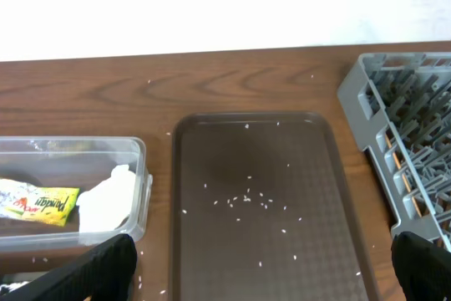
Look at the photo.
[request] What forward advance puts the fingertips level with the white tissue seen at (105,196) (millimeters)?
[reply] Roughly 251mm.
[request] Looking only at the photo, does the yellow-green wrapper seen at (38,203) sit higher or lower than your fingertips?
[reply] Higher.
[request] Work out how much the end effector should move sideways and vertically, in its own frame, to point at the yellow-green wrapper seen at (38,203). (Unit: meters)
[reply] Left by 0.330m; down by 0.168m.
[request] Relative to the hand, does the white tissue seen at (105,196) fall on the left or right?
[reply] Left.
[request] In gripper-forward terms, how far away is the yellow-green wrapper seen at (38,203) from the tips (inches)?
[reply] Roughly 9.6in.
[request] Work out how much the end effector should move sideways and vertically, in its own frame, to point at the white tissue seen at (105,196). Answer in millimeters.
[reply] Left by 232mm; down by 160mm.
